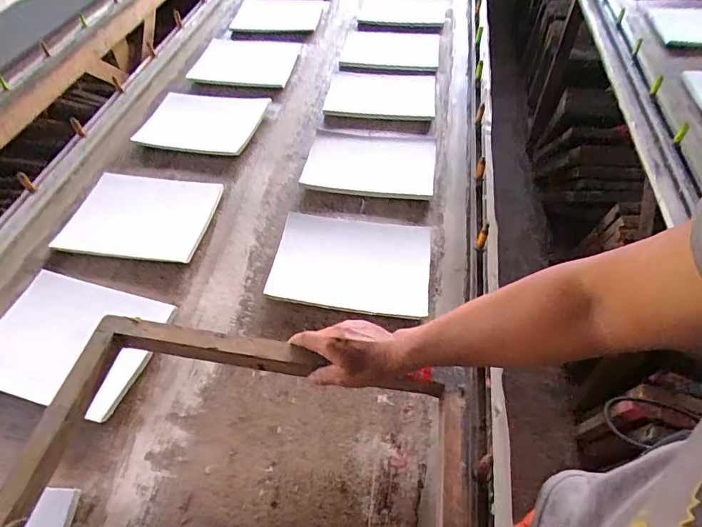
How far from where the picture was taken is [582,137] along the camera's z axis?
63.29 inches

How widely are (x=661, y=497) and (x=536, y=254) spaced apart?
140.0 centimetres

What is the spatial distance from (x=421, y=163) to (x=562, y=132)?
84.8cm

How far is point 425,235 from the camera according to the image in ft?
2.671

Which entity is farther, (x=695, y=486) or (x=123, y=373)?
(x=123, y=373)

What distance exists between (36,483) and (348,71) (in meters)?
1.029

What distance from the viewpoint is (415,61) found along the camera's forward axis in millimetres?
1269

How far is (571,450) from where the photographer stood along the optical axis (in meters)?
1.306

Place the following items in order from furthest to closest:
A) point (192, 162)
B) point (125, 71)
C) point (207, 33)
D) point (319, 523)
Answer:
point (125, 71), point (207, 33), point (192, 162), point (319, 523)

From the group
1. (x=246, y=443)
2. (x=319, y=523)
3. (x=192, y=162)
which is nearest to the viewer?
(x=319, y=523)

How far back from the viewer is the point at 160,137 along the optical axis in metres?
1.032

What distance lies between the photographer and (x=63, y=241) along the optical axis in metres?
0.834

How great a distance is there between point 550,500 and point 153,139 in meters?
1.000

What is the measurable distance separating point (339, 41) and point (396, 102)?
0.877 feet

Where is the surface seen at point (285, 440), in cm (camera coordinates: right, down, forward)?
(-8.9, 23.8, 62.0)

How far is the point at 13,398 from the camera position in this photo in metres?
0.657

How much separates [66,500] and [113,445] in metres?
0.078

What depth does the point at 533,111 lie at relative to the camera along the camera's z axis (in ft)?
7.198

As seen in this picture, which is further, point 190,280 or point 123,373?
point 190,280

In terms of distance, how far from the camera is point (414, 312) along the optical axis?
0.727 m

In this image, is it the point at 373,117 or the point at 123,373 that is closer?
the point at 123,373

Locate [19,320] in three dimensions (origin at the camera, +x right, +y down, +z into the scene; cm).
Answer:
(-52.0, 8.9, 72.1)

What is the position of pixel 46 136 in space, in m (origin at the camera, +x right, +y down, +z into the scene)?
(-1.022, -0.428, 1.544)
